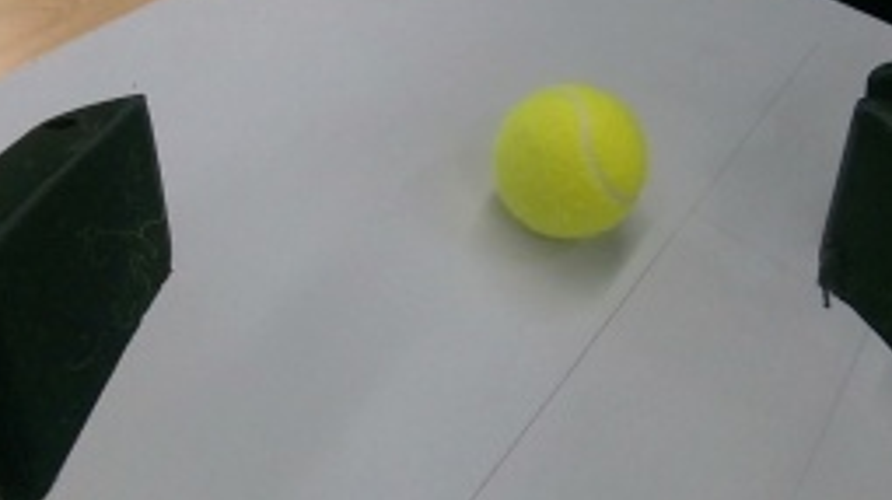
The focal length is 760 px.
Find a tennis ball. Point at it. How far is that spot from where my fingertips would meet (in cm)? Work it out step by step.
Where the fingertips would meet: at (480, 166), depth ≈ 10.8 cm
Tennis ball: at (568, 145), depth ≈ 30.3 cm
Ahead = object depth − fingertip depth = 30.3 − 10.8 = 19.5 cm
Right of the fingertips ≈ 4.4 cm
Down from the fingertips ≈ -1.7 cm
Distance = √(ahead² + right² + down²) = √(19.5² + 4.4² + (-1.7)²) = 20.1 cm
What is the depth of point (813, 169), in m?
0.403
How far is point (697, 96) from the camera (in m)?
0.432
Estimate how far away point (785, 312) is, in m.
0.337
